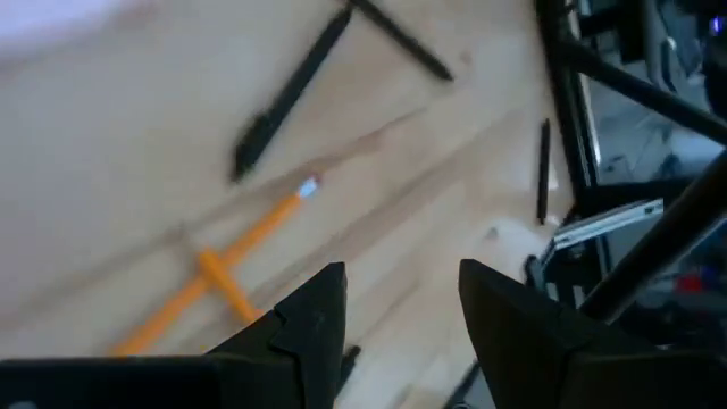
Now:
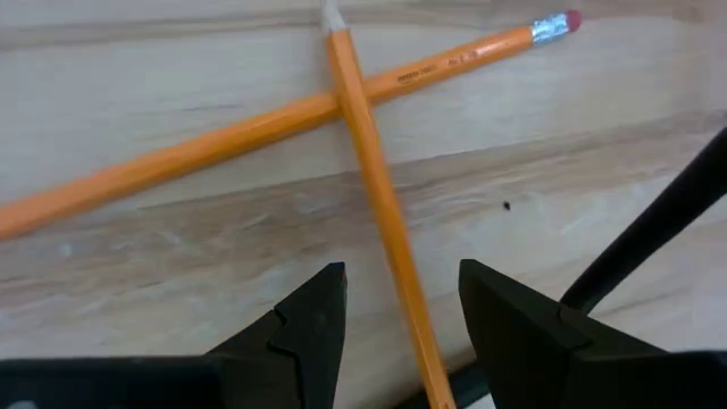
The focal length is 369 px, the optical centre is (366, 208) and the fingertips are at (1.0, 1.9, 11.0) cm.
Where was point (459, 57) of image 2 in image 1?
[266, 223]
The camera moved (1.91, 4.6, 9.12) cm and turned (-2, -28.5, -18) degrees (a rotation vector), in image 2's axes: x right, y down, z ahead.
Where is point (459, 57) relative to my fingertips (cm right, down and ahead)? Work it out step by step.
Same point in image 1: (266, 223)
Lens distortion: small
Without the rotation = (266, 223) rotated by (2, 28.5, 18) degrees = (453, 208)
Disparity in y = 208 - 57 = 151 px
Pixels from centre = 208 - 208 = 0 px
Depth = (focal length × move down - pixels from centre × move ahead) / disparity = (369 × 4.6 - 0 × 9.12) / 151 = (1697.4 - 0) / 151 = 1697.4 / 151 = 11.2 cm
Right of the camera = (x - centre x) × depth / focal length = (459 - 366) × 11.2 / 369 = 2.8 cm
Down from the camera = (y - centre y) × depth / focal length = (57 - 208) × 11.2 / 369 = -4.6 cm
Offset = (right, down, depth) - fingertips = (2.8, -4.6, 11.2) - (1.0, 1.9, 11.0) = (1.8, -6.5, 0.2) cm
Between the fingers? no
